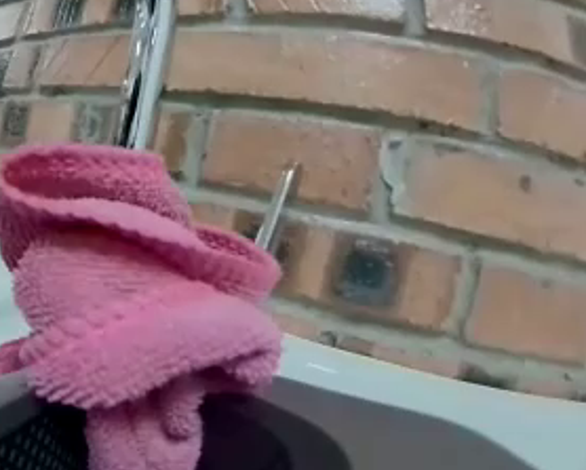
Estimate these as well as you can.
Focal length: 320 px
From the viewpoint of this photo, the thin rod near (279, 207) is 210 mm away.
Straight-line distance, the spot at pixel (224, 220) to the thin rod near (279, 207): 38 mm.
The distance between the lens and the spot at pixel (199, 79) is 208 mm.
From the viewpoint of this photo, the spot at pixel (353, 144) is 208 mm away.
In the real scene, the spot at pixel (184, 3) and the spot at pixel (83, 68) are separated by 106 mm, point to point.
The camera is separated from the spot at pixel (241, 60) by 206 mm.
